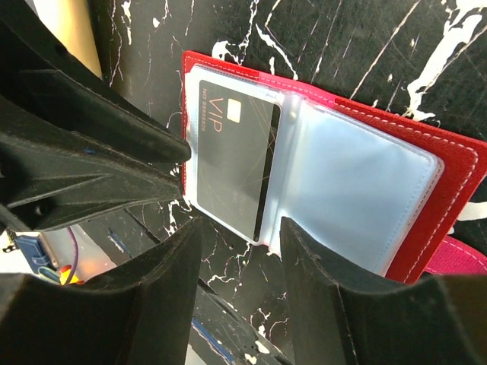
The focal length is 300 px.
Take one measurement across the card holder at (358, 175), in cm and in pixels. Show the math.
Physical size ≈ 15.3 cm
Opposite edges: (183, 132), (452, 222)
Apparent size = √((452 - 183)² + (222 - 132)²) = 284 px
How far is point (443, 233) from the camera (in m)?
0.117
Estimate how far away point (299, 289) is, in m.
0.099
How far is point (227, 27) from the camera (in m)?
0.153
